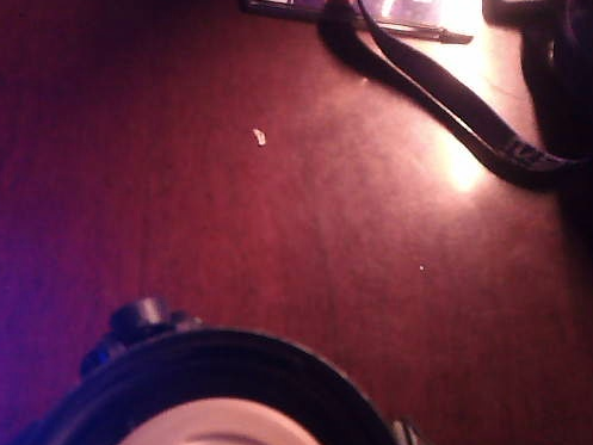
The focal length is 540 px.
Is the dark lanyard at 446,88 less than 120 mm away from where the picture was taken?
(A) Yes
(B) No

(B)

Is the black thermos bottle cap at 214,433 less than 200 mm away from where the picture was taken?
(A) No
(B) Yes

(B)

Is the point at 185,148 less than 510 mm away from where the picture was taken?
(A) Yes
(B) No

(A)

Is the point at 356,19 less than 300 mm away from where the picture was taken?
(A) No
(B) Yes

(B)

Is the point at 96,425 less than 180 mm away from where the picture was taken?
(A) Yes
(B) No

(A)

Is the point at 51,368 less than 100 mm away from where the picture was taken?
(A) No
(B) Yes

(A)

please estimate depth for the point at 22,68
(A) 487 mm
(B) 215 mm
(C) 323 mm
(D) 142 mm

(B)

